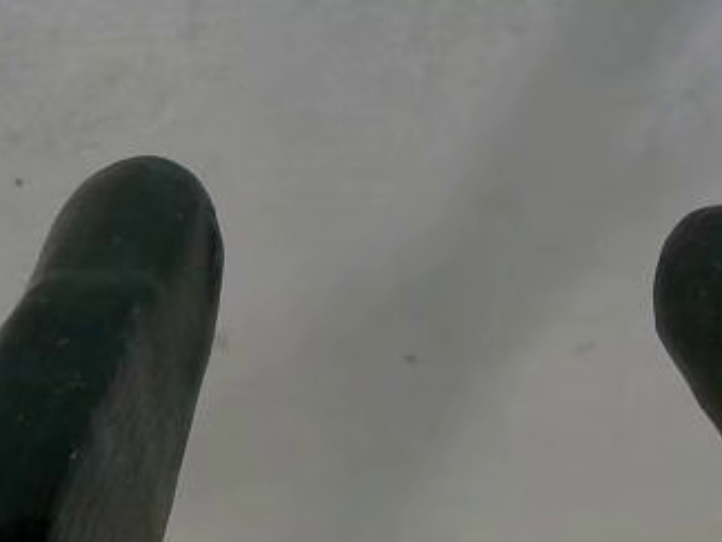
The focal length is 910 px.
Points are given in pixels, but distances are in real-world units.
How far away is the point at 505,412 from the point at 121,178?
40.9 centimetres

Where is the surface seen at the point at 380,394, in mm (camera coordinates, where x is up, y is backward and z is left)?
(-63, -464, -10)

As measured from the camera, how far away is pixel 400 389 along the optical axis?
46.1 centimetres

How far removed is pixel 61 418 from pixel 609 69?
28.4cm

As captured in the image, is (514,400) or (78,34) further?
(514,400)

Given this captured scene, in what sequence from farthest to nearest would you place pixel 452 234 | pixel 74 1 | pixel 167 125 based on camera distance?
pixel 452 234 → pixel 167 125 → pixel 74 1

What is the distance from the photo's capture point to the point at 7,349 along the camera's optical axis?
67 mm

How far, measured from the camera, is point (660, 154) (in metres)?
0.34

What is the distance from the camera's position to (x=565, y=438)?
1.654 feet

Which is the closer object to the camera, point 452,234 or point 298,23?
point 298,23

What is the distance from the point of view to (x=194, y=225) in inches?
3.67

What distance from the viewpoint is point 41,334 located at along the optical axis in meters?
0.07

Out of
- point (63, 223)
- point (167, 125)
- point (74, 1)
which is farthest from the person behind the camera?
point (167, 125)

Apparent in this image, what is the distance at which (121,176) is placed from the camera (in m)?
0.10

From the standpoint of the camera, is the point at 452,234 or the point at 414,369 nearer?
the point at 452,234

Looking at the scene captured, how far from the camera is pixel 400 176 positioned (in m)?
0.35

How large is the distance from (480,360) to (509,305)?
0.04 meters

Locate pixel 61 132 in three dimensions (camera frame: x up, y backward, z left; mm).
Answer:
(51, -330, 110)

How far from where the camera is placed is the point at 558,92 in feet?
1.04

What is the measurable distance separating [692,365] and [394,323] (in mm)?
319

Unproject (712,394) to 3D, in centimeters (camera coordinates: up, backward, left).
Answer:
(-1.3, -9.5, -3.7)

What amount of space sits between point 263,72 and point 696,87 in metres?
0.16

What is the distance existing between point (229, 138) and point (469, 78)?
0.09 metres
